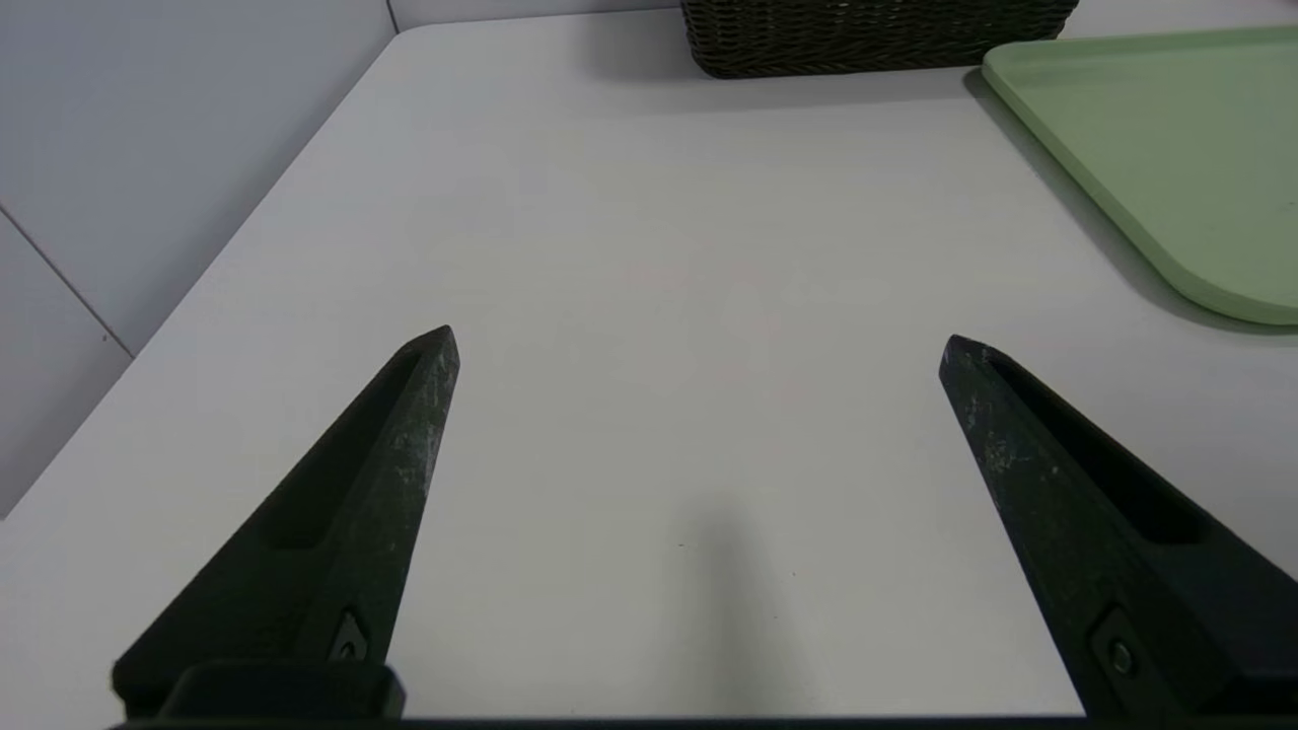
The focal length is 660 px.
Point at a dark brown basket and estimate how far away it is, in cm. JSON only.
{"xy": [754, 37], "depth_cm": 41.1}
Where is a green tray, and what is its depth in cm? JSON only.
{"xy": [1160, 113], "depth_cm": 35.9}
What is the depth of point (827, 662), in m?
0.168
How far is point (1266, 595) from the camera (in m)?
0.068
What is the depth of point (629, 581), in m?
0.188
